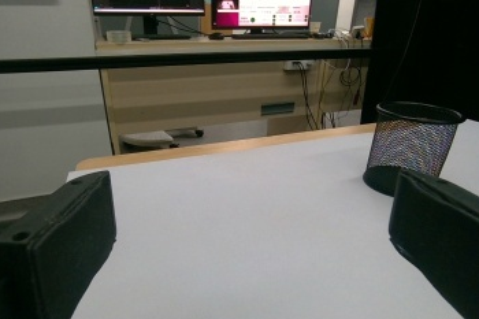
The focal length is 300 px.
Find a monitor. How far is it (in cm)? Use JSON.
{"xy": [253, 15], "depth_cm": 173.0}
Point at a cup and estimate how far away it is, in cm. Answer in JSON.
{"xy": [415, 132], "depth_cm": 31.9}
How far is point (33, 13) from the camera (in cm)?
112.7
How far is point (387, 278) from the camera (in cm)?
24.1
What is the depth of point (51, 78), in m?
1.228
